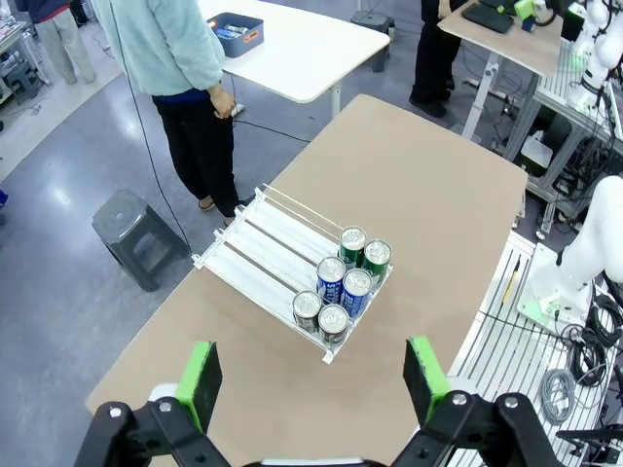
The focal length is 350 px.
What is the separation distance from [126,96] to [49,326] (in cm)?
201.6

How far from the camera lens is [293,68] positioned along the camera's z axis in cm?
118.2

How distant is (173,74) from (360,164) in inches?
26.23

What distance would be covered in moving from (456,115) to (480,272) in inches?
78.69

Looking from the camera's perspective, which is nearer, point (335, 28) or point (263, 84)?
point (263, 84)

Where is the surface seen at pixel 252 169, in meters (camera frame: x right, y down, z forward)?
(-0.374, -0.411, 2.122)

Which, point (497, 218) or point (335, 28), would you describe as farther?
point (335, 28)

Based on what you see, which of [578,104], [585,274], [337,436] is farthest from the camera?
[578,104]

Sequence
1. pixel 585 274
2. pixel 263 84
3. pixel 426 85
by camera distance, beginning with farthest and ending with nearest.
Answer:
pixel 426 85 → pixel 263 84 → pixel 585 274

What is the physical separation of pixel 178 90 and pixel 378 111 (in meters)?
0.666

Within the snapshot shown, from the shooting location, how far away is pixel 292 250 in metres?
0.800

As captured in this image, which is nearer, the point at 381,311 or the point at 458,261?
the point at 381,311

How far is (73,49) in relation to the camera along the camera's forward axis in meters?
2.334

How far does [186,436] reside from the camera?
8.8 centimetres

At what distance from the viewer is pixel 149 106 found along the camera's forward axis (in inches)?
97.87

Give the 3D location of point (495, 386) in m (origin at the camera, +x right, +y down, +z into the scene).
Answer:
(0.461, 0.380, 0.747)

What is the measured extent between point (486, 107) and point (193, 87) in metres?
2.312

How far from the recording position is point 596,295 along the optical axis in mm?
838

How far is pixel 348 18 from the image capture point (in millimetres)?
3172

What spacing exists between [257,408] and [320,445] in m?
0.144

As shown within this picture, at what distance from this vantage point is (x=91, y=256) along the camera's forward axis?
5.967ft

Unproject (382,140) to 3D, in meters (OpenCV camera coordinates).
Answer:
(0.198, -0.276, 0.974)

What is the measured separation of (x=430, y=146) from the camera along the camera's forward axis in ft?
3.153
